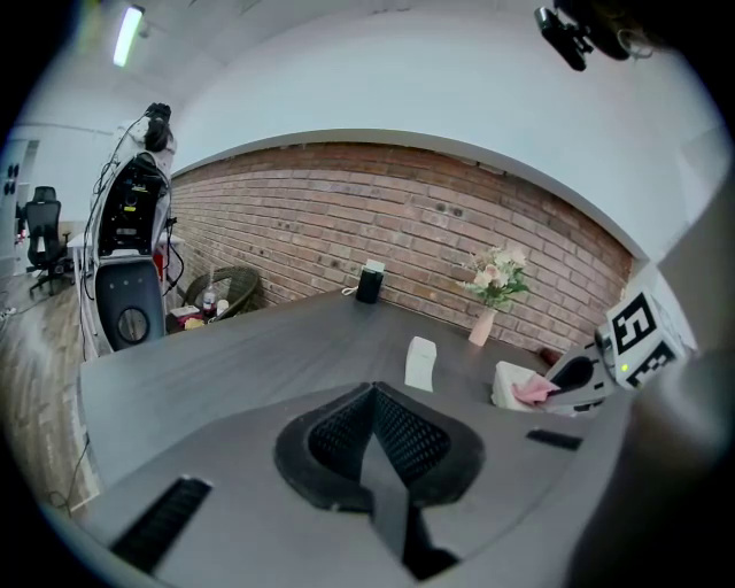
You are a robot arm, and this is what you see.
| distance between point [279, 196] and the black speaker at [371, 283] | 75.8 centimeters |
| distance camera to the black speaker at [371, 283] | 61.5 centimeters |
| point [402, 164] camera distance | 64.1 centimeters |
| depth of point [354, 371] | 26.0 centimeters |
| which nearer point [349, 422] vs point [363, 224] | Point [349, 422] |
